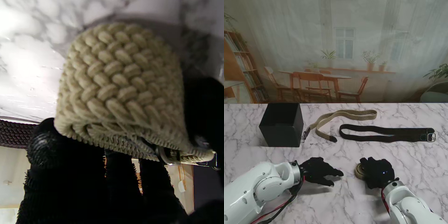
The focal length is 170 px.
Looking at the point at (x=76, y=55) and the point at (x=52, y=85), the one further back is the point at (x=52, y=85).
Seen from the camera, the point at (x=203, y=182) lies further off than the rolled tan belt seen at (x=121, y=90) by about 35.2 centimetres.
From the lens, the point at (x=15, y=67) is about 9.4 centimetres away.
